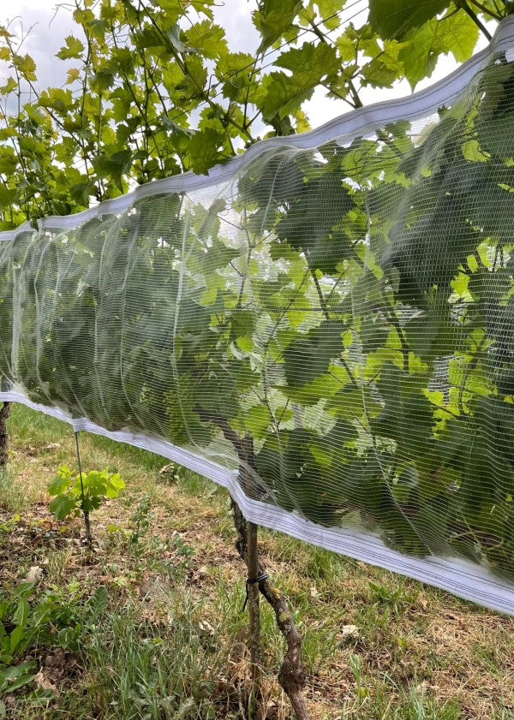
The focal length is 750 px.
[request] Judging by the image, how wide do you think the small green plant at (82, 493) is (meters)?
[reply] 0.290 meters
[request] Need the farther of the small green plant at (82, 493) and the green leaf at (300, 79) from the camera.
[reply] the small green plant
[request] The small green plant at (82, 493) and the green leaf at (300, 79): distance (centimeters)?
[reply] 166.0 centimeters
